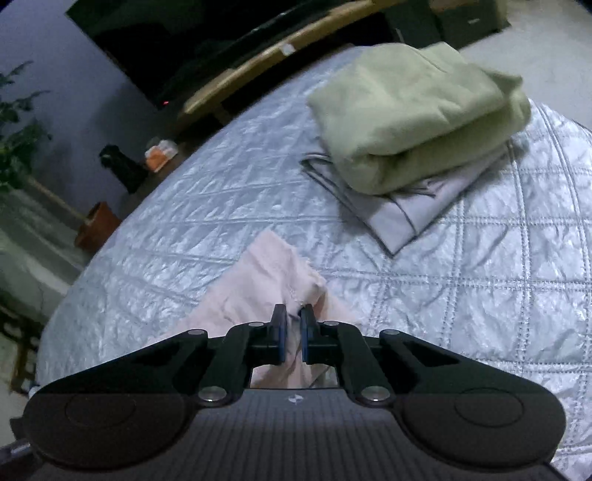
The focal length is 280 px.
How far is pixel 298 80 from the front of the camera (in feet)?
1.505

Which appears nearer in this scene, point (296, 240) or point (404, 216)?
point (404, 216)

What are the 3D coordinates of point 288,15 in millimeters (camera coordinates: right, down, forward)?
(-25, -920, 799)

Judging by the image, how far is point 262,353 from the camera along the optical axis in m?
0.087

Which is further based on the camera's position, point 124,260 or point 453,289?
point 124,260

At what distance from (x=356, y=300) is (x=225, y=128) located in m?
0.433

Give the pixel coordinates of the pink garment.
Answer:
[255,281]

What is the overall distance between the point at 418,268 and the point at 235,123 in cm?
43.7

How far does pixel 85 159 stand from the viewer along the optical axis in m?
1.069

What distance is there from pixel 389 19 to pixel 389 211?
1.083m

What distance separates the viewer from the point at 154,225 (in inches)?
16.79

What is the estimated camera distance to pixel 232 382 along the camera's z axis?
6.0 cm

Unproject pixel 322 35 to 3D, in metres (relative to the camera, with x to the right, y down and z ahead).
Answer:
(0.099, -0.766, 0.770)

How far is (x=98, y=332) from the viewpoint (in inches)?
14.23

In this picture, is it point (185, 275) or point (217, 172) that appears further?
point (217, 172)

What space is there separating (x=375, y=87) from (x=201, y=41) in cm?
95.4

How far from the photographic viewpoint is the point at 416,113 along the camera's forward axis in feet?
0.495

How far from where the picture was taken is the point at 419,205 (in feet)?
0.590
